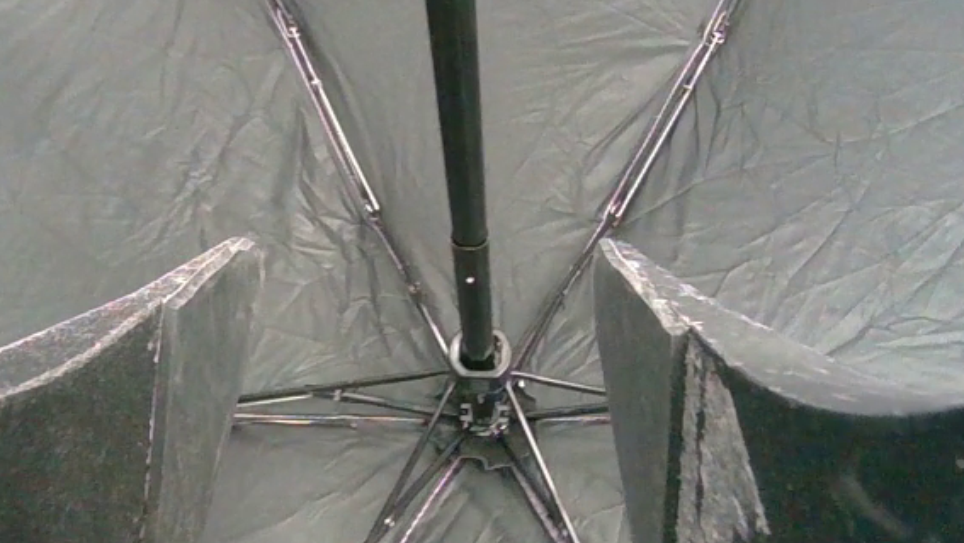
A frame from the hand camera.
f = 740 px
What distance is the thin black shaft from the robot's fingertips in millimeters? 43 millimeters
